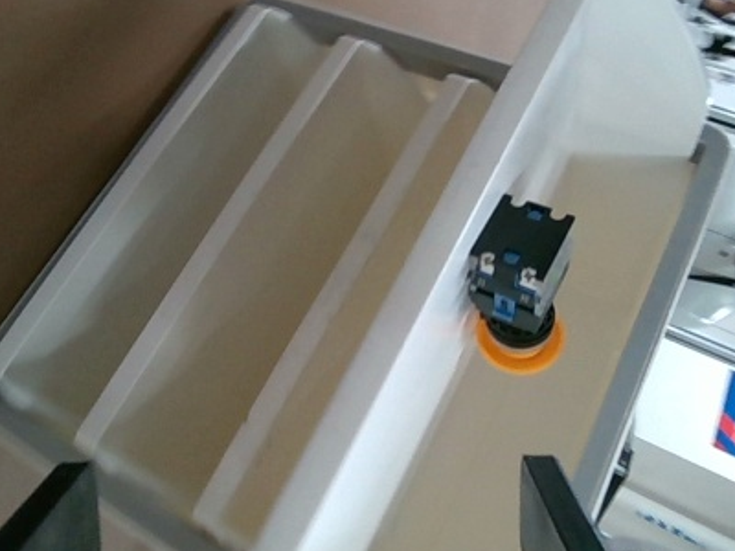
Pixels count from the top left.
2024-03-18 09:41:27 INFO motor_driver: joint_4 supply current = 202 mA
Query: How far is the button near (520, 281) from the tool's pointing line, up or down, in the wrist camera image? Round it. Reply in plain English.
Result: In the gripper's frame, the button near (520, 281) sits relative to its pointing line, up or down, at 0.02 metres up.
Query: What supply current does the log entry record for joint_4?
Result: The log entry records a supply current of 202 mA for joint_4.
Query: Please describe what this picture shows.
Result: The picture shows a pale, divided tray with several sloped compartments, one of which holds a black component with an orange ring, with two dark gripper fingers visible at the bottom edge.
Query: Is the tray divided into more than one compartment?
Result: Yes, it is.
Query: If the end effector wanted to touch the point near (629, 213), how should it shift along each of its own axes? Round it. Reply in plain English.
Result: The fingertips will meet the point near (629, 213) after a gripper-frame move of 0.15 metres to the right, 0.04 metres up and 0.20 metres forward.
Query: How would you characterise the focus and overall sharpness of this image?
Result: The image is somewhat soft and slightly blurry, with limited fine detail.
